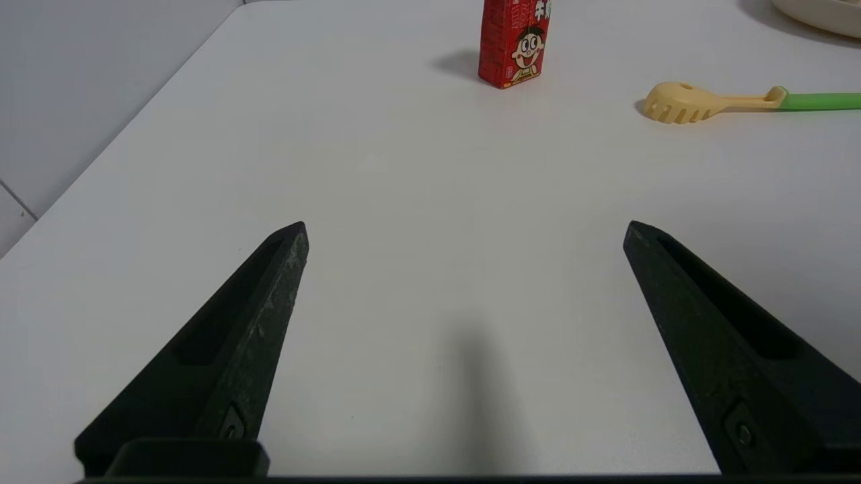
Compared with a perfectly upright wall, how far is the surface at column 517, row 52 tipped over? 1°
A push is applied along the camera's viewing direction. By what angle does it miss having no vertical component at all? 47°
